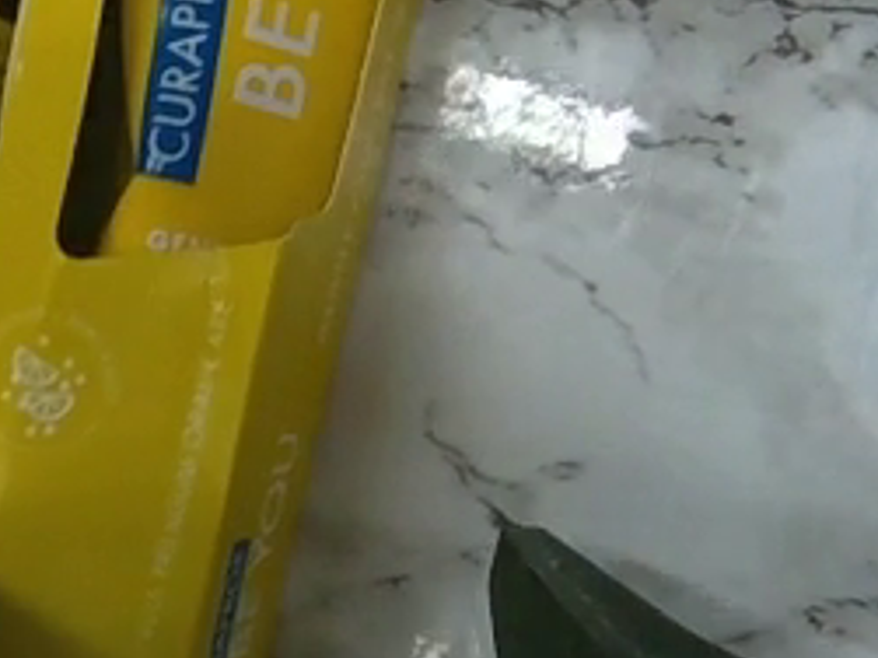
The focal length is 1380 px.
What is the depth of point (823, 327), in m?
0.156
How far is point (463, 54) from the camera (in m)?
0.170
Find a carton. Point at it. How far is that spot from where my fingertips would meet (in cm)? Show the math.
Where the fingertips would meet: pixel (180, 568), depth ≈ 14.9 cm
Carton: pixel (138, 393), depth ≈ 14.5 cm
Ahead = object depth - fingertip depth = 14.5 - 14.9 = -0.4 cm
Right of the fingertips ≈ -0.4 cm
Down from the fingertips ≈ -1.9 cm
Total distance = √(ahead² + right² + down²) = √((-0.4)² + (-0.4)² + (-1.9)²) = 2.0 cm
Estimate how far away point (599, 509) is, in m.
0.165
